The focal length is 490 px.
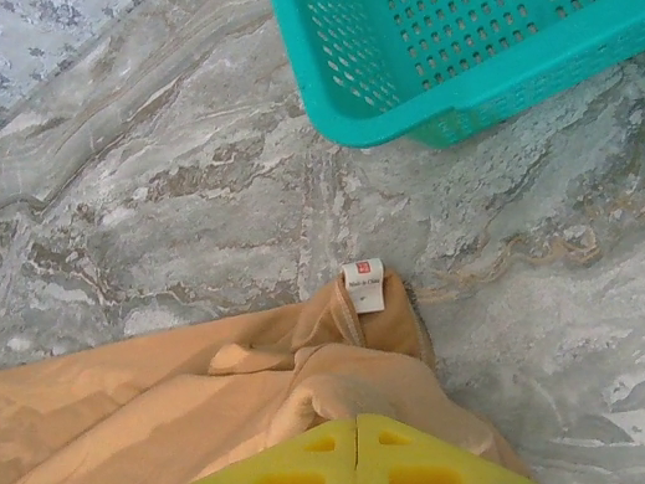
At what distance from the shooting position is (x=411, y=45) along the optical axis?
13.16 inches

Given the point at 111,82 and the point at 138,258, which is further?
the point at 111,82

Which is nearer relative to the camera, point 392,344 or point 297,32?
point 297,32

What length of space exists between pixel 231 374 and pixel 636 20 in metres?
0.280

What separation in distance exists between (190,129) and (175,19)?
124 mm

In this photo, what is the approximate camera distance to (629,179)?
25.4cm

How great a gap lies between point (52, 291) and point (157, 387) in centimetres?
18.0

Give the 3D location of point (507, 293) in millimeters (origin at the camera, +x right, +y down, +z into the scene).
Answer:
(106, 30, 270)

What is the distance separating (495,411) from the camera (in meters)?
0.258

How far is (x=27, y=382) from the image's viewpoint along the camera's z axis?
1.396ft

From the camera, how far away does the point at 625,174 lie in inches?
10.06

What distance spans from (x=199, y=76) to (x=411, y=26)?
0.193 meters

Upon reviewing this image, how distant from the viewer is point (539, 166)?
27.8 cm

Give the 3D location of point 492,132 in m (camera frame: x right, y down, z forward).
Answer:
(0.106, -0.068, 0.297)

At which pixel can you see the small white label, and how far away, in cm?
[363, 284], 29.1 cm

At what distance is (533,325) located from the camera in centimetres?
26.0

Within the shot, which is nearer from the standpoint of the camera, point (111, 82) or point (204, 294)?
point (204, 294)

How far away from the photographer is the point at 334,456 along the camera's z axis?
0.243 feet
